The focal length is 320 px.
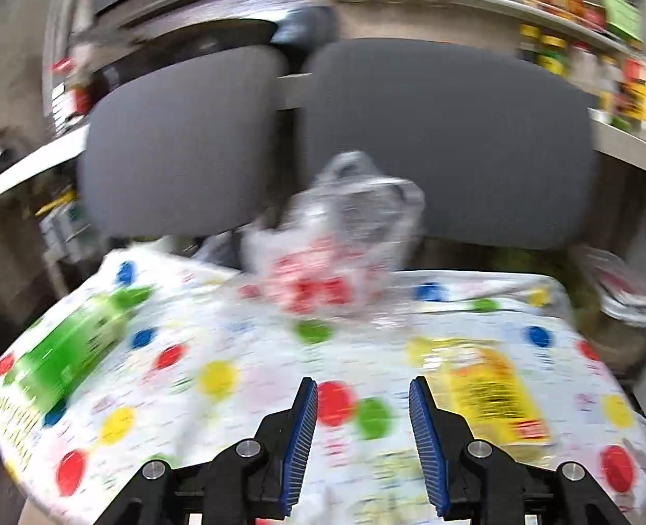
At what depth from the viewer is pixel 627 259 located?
75.0 centimetres

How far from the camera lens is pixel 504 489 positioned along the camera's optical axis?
5.0 centimetres

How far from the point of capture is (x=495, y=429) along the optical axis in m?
0.19

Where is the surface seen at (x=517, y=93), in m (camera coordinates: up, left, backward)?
(0.230, -0.236, -0.317)

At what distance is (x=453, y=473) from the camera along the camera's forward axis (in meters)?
0.06

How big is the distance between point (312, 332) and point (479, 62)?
1.312 ft

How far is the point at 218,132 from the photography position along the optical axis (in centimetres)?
38.7

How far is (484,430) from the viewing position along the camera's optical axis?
0.626ft

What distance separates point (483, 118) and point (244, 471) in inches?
16.36

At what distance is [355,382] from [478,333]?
0.553 ft

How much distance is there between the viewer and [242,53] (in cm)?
37.5

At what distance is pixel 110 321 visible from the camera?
33.6 cm

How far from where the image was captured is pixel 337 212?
362 millimetres

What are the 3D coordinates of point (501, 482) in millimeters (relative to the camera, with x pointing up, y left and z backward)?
(-49, -40, -52)

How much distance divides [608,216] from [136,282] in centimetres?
130.1

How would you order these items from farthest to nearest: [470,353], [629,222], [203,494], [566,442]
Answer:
1. [629,222]
2. [470,353]
3. [566,442]
4. [203,494]

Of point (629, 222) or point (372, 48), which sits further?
point (629, 222)

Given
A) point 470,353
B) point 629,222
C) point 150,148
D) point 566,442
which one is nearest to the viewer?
point 566,442

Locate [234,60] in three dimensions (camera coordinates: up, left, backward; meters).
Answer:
(0.285, 0.131, -0.376)

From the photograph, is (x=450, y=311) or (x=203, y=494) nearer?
(x=203, y=494)

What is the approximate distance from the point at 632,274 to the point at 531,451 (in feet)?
2.92

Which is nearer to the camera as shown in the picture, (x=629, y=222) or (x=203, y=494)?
(x=203, y=494)

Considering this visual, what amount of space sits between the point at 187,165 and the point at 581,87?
870 mm
